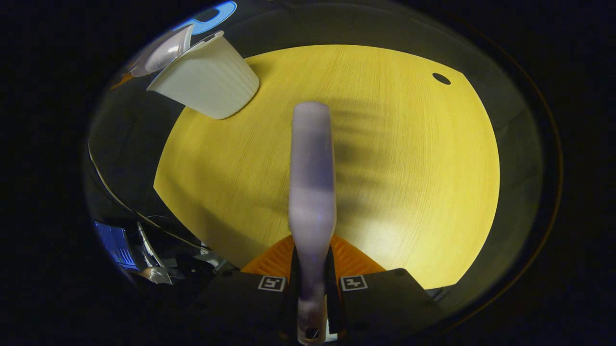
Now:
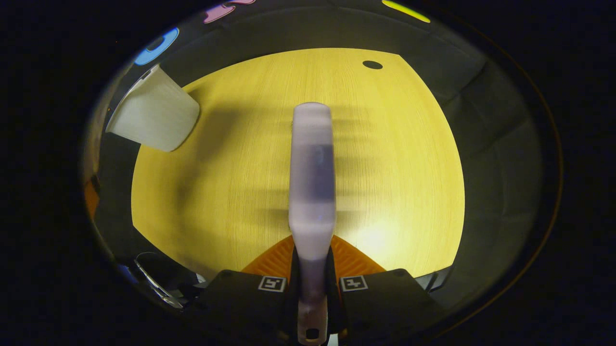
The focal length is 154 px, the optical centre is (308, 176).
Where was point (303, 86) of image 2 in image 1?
[377, 84]
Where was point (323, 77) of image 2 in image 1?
[395, 79]
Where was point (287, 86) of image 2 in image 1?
[360, 79]
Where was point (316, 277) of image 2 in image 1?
on the gripper
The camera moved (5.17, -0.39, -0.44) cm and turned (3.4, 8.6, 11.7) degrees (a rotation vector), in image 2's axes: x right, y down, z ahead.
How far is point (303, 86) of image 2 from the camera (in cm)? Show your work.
Same point in image 1: (377, 84)
Lens distortion: too large to triangulate
Depth ≈ 20.4 cm
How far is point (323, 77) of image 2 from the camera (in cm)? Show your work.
Same point in image 1: (395, 79)
Lens distortion: too large to triangulate
Depth ≈ 20.4 cm
